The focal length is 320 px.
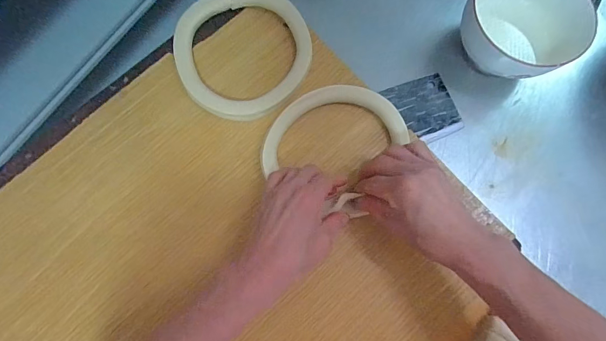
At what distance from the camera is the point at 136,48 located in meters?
1.123

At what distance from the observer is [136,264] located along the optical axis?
354 mm

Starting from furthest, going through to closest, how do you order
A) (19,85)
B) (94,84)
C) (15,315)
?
(94,84) > (19,85) > (15,315)

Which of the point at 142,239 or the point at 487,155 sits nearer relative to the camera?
the point at 142,239

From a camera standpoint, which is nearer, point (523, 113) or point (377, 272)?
point (377, 272)

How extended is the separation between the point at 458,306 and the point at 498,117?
24.2 cm

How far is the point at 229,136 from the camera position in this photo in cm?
38.5

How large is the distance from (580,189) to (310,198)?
36.1 centimetres

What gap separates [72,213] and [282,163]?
0.824 feet

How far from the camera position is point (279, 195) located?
0.294 metres

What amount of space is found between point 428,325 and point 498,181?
19.4cm

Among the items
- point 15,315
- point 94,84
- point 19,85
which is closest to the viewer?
point 15,315

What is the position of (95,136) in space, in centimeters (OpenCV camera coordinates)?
(-25.1, -4.1, 37.9)

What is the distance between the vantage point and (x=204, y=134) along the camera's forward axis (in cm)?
38.3

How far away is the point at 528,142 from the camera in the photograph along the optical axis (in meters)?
0.424

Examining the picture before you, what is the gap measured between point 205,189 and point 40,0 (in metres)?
0.881

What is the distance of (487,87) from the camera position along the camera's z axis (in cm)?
44.0

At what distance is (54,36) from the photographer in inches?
35.36

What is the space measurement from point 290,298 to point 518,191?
0.998 ft

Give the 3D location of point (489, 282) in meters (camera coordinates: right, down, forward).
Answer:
(0.148, 0.089, 0.265)

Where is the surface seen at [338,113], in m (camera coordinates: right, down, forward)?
(0.042, -0.069, 0.392)

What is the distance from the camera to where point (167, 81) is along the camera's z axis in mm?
395

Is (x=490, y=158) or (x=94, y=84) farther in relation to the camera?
(x=94, y=84)
